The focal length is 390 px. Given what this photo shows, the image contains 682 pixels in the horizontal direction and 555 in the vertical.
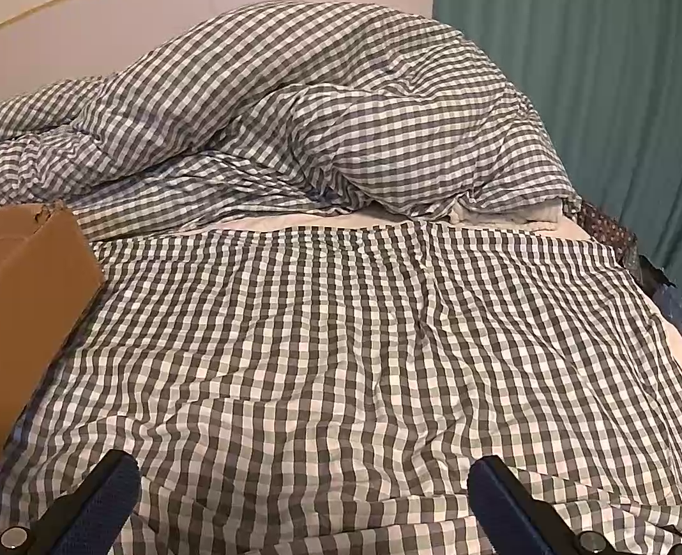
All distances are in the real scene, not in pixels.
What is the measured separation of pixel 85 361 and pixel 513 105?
0.732m

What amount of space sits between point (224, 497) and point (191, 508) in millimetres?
26

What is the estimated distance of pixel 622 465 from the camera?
0.840 ft

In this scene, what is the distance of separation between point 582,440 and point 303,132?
0.499m

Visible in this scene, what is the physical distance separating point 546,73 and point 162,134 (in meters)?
1.570

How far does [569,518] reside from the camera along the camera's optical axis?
21.1 cm

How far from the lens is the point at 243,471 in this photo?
264mm

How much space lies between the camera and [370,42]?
0.544 m

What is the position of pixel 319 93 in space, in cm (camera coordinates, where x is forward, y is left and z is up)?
(51.7, 2.5, 26.4)

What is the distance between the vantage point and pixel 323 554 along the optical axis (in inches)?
7.84

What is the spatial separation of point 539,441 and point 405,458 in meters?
0.122

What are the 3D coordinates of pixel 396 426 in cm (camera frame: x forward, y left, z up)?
(30.3, -4.7, -12.0)

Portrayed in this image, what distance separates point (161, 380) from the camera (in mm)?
330

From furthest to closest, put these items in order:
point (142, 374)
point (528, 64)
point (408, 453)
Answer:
point (528, 64)
point (142, 374)
point (408, 453)

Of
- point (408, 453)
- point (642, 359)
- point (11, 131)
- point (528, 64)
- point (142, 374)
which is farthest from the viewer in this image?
point (528, 64)

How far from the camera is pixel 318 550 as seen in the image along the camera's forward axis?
200mm

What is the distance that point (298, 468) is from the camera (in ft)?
0.891

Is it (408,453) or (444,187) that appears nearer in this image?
(408,453)

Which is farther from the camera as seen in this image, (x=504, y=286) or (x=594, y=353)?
(x=504, y=286)

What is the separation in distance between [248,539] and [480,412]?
223 mm

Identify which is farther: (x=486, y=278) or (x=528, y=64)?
(x=528, y=64)

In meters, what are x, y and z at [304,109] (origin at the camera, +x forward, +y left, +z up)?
(0.516, 0.046, 0.237)

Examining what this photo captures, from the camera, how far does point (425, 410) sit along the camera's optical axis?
1.073ft
